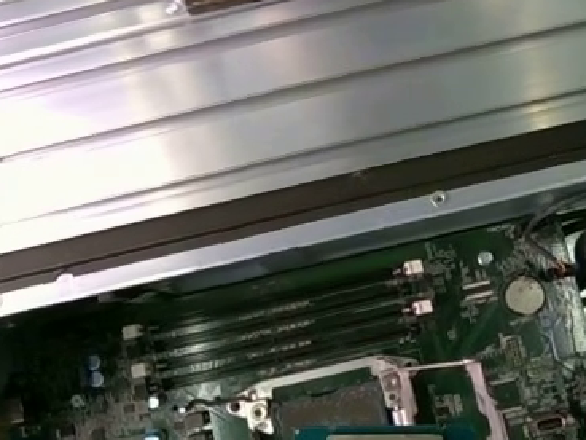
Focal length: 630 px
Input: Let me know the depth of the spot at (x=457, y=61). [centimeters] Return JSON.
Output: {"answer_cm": 36.9}
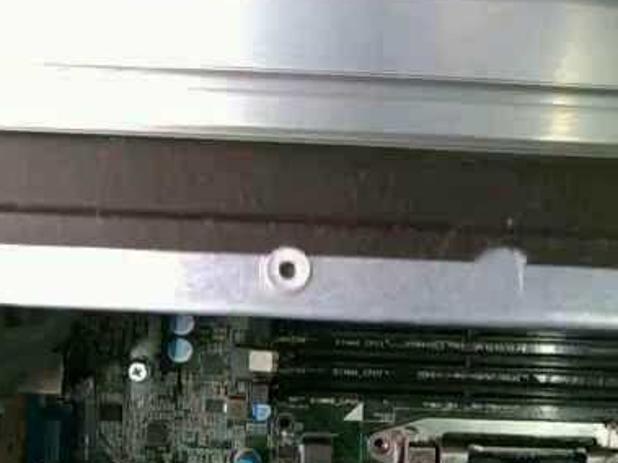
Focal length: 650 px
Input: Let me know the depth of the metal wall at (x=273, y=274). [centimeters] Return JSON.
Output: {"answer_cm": 6.8}
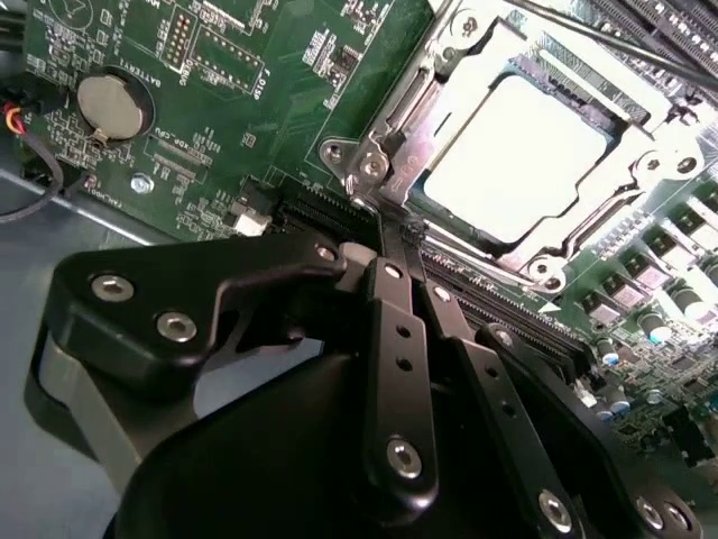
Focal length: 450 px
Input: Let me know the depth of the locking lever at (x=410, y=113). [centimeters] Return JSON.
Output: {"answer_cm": 12.9}
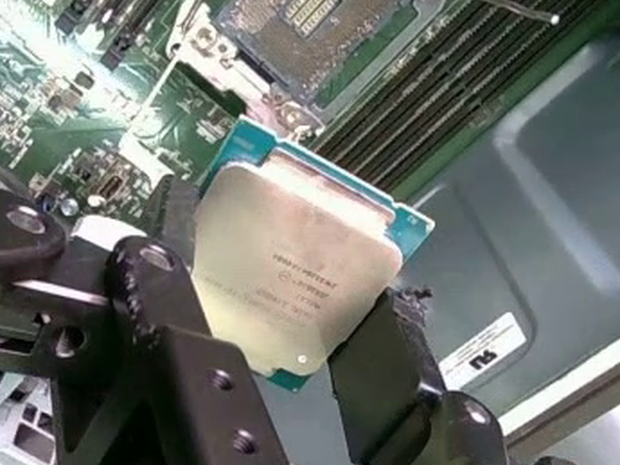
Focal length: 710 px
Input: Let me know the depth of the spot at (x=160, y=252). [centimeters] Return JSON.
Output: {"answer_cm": 11.2}
